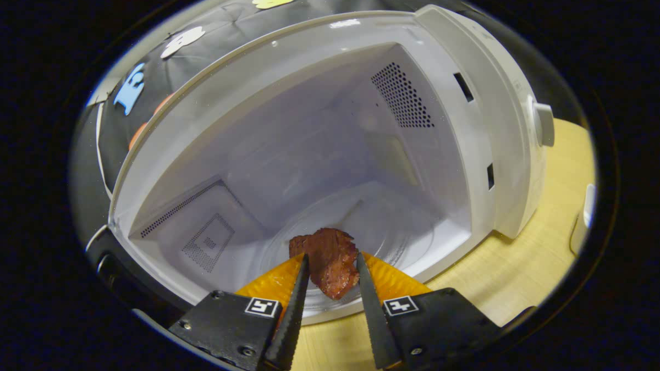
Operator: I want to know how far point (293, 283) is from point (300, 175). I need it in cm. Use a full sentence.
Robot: The segment joining point (293, 283) and point (300, 175) has a length of 34.6 cm.
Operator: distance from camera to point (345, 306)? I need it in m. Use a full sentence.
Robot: Point (345, 306) is at a depth of 0.134 m.
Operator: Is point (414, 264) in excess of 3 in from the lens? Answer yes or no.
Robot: Yes.
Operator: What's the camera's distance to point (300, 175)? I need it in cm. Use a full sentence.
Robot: The camera sees point (300, 175) at a depth of 41.7 cm.
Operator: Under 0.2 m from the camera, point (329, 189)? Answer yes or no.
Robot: No.
